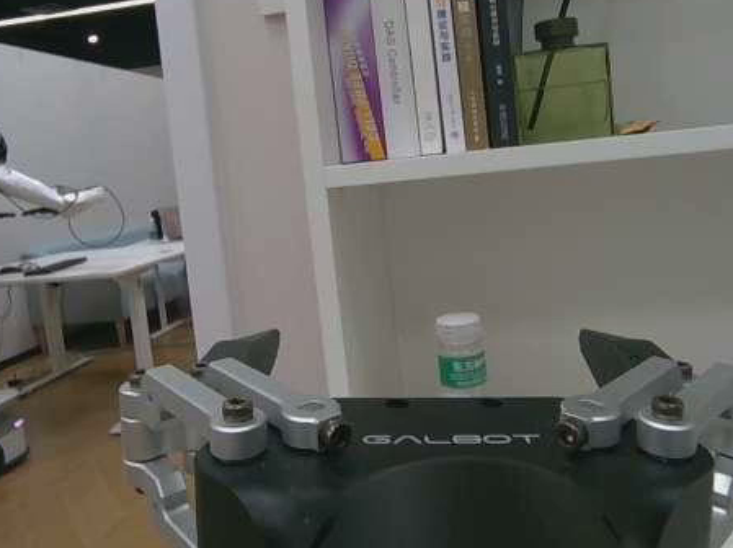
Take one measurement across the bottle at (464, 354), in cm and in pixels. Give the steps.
Physical size ~ 3.9 cm
Edges: (437, 356), (483, 353)
Apparent size = sqrt((483 - 437)**2 + (356 - 353)**2) = 46 px
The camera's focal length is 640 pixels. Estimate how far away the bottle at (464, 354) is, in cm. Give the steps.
Distance = focal length * physical size / apparent size = 640 * 3.9 / 46 = 54.3 cm
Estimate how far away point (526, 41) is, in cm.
72.8
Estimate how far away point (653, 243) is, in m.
0.723
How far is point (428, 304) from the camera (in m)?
0.768
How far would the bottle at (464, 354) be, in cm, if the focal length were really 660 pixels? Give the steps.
Distance = focal length * physical size / apparent size = 660 * 3.9 / 46 = 56.0 cm
